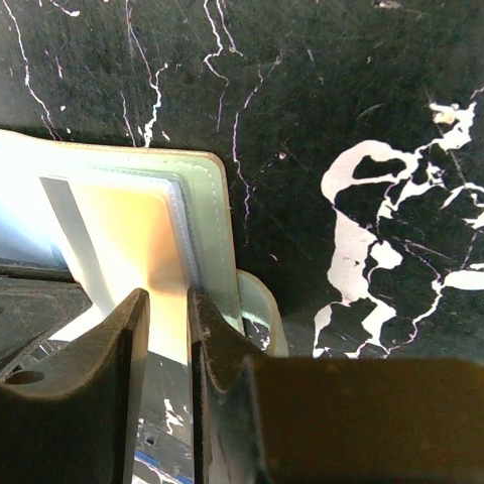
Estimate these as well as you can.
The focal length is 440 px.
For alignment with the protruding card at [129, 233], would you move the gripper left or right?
Left.

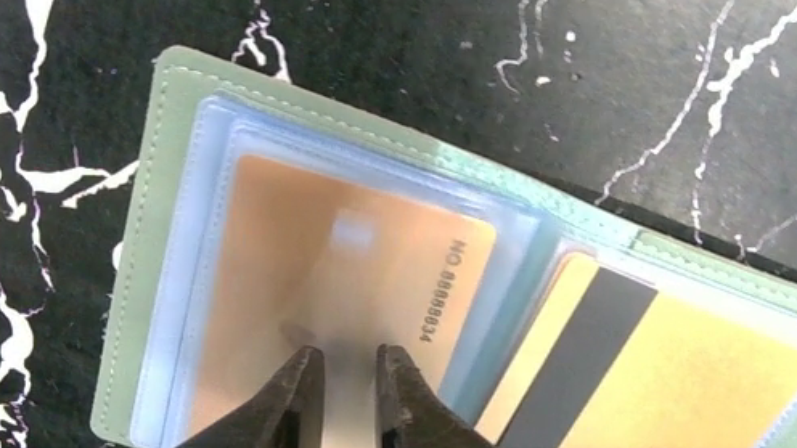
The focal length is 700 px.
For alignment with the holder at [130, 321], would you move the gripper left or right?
Left.

